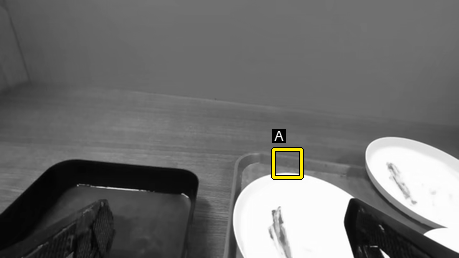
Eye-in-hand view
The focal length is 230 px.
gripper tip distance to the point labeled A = 0.320 metres
